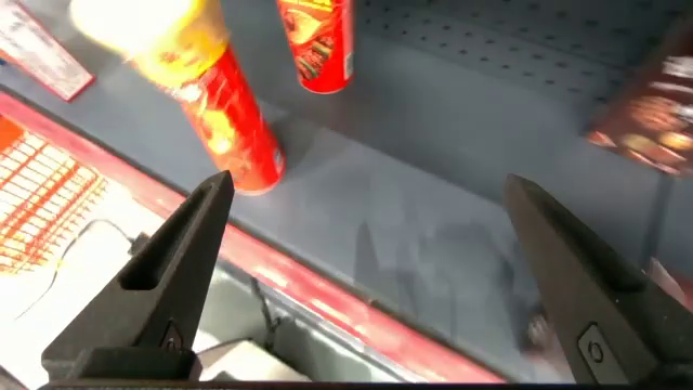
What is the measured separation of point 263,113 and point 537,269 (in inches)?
15.12

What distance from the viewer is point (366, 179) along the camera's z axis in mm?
387

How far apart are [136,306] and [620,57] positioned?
18.64 inches

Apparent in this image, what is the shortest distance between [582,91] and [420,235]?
265mm

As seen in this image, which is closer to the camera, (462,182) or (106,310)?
(106,310)

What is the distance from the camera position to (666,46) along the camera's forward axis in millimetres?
290

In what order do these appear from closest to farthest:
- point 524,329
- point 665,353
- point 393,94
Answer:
point 665,353, point 524,329, point 393,94

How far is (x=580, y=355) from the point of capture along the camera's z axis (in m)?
0.084

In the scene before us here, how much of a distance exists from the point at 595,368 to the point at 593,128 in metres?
0.385

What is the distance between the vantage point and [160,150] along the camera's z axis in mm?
419

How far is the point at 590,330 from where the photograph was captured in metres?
0.081

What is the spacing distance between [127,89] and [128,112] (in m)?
0.043

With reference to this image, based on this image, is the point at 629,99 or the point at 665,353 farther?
the point at 629,99

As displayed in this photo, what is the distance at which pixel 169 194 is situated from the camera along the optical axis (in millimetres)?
391

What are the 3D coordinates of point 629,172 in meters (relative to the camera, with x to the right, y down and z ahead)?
(0.294, -0.020, 0.364)

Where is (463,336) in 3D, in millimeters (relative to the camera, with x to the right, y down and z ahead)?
(105, 128, 312)

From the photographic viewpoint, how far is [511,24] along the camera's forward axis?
0.389m

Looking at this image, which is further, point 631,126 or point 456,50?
point 456,50

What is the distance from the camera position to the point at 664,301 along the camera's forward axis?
0.242 feet

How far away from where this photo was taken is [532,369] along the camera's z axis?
0.297 meters

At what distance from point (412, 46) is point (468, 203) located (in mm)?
228

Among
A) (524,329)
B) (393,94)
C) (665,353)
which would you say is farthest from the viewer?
(393,94)

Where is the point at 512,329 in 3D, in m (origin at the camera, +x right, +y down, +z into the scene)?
(0.148, 0.122, 0.312)
